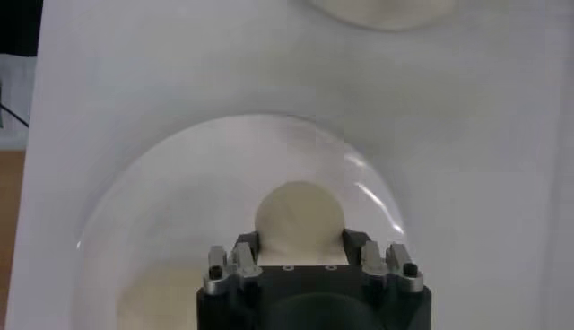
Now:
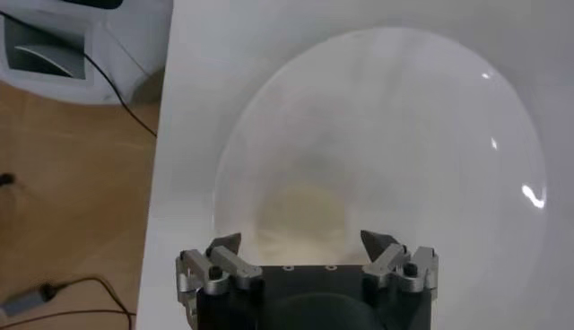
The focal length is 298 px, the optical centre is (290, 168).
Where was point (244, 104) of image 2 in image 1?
[109, 188]
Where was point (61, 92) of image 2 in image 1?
out of view
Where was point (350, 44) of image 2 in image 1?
[205, 131]
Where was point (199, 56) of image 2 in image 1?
[61, 144]
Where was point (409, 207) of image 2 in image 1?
hidden
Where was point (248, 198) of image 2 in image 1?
[112, 279]
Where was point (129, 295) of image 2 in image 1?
out of view
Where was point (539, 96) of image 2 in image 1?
[392, 164]
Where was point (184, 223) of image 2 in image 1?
[46, 309]
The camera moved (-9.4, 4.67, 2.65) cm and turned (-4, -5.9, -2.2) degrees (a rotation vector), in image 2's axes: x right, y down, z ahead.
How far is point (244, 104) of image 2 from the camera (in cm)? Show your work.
In image 1: (109, 188)
Lens distortion: small
With the camera's turn undone = (109, 188) rotated by (4, 5.9, 2.2) degrees = (149, 161)
Parallax in x = 149 − 244 = -95 px
Pixels from centre = 149 − 290 = -141 px
Depth = (focal length × move right − pixels from centre × move ahead) / parallax = (298 × (-9.4) − (-141) × 2.65) / (-95) = (-2801.2 − (-373.65)) / (-95) = -2427.55 / (-95) = 25.6 cm
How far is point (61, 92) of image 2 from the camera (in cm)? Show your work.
In image 1: out of view, so can't triangulate
Depth by eye ≈ 74.9 cm
